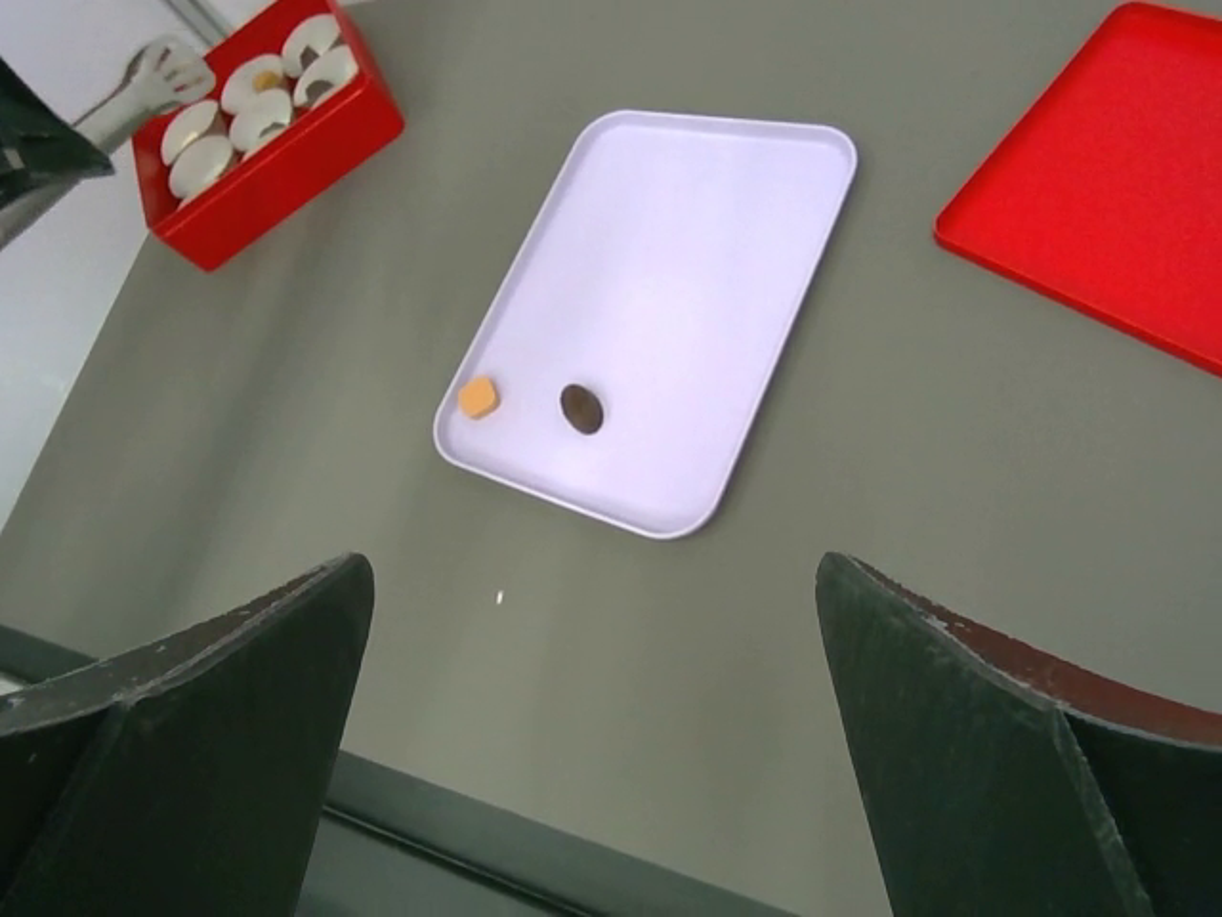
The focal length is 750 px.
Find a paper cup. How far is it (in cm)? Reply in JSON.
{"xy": [333, 71], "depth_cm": 72.3}
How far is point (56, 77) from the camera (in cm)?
74.9
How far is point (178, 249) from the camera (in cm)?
68.8
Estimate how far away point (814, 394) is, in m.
0.454
